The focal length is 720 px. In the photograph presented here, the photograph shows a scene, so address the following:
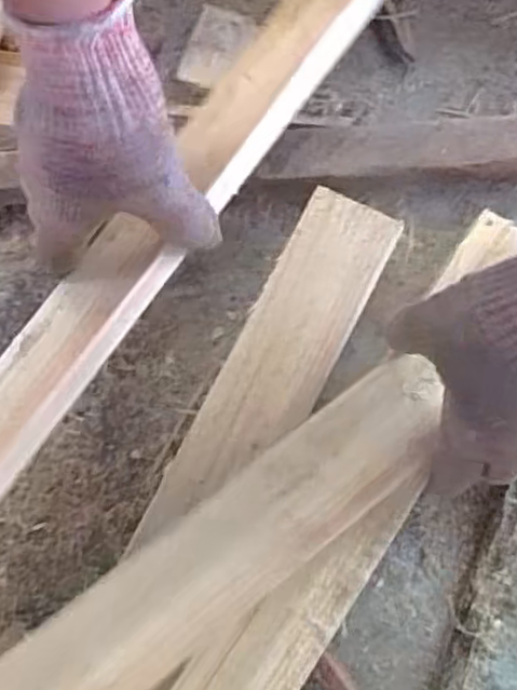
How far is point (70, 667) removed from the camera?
38.0cm

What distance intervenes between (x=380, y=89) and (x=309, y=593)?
1.141 ft

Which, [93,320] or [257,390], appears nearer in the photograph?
[93,320]

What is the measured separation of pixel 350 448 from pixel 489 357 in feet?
0.350

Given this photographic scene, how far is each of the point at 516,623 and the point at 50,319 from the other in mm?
330

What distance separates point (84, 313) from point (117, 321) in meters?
0.022

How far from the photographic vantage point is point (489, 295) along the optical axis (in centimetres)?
34.7

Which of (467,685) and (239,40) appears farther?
(239,40)

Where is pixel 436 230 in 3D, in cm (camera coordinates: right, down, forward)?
(12.3, -7.9, 49.5)

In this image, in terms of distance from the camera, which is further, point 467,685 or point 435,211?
point 435,211

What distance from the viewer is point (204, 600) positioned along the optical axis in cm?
39.9

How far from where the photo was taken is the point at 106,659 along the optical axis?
386 millimetres

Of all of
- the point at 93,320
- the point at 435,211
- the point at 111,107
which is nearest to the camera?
the point at 111,107

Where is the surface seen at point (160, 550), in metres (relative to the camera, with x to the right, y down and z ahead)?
(-0.054, 0.113, 0.396)

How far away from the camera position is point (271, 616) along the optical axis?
416 mm

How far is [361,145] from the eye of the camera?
47.6 centimetres

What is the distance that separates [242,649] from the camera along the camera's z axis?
409mm

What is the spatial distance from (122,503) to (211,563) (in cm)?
8.8

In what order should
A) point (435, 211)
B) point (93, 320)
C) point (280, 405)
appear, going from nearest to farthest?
point (93, 320) < point (280, 405) < point (435, 211)

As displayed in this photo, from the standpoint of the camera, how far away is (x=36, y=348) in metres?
0.397

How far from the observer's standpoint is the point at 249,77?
44.6cm

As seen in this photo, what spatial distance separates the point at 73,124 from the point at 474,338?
21.6 centimetres

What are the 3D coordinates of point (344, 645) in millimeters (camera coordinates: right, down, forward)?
(52, 181, 432)
